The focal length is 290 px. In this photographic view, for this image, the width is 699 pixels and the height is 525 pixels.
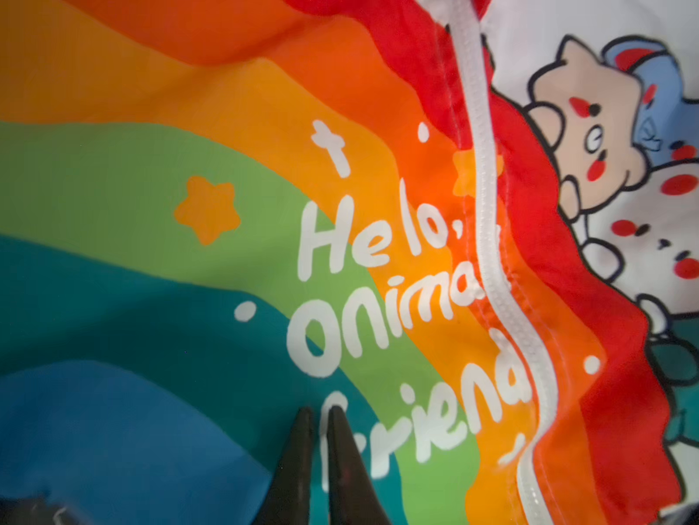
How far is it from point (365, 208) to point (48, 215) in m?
0.094

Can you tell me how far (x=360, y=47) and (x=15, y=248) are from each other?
120 millimetres

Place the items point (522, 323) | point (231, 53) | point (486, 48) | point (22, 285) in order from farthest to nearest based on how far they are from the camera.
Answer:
point (522, 323)
point (486, 48)
point (231, 53)
point (22, 285)

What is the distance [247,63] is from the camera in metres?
0.091

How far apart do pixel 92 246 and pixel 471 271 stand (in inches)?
5.56

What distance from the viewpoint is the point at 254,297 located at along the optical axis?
0.095 meters

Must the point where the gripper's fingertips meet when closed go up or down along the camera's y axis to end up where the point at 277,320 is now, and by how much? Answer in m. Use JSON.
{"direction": "up", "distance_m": 0.030}

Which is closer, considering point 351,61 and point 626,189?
point 351,61

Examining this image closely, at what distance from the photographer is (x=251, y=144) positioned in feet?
0.304

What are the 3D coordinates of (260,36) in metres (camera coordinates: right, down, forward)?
(-0.030, -0.071, 0.095)

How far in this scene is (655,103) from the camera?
159 mm

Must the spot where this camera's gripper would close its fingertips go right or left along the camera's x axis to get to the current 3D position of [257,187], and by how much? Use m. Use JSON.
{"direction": "left", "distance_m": 0.022}

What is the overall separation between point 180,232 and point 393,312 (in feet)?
0.272

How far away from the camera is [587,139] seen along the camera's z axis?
152 millimetres

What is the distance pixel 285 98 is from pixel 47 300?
88 mm

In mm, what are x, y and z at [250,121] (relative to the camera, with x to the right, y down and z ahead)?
(-33, -43, 92)

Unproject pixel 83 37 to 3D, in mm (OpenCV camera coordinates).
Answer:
(-73, -58, 73)

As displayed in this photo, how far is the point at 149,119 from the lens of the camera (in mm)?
80

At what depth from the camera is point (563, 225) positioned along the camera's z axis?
153mm

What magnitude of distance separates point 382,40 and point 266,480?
0.483 feet

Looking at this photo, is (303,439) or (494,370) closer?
(303,439)

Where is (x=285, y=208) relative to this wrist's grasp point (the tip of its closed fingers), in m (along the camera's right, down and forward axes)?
(-0.013, -0.066, 0.002)

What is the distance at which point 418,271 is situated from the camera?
4.96 inches

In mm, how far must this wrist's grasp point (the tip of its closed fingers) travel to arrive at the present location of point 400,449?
45

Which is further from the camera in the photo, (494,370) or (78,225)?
(494,370)

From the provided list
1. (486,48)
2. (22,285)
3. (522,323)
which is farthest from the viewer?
(522,323)

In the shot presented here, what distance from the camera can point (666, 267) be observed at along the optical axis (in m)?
0.158
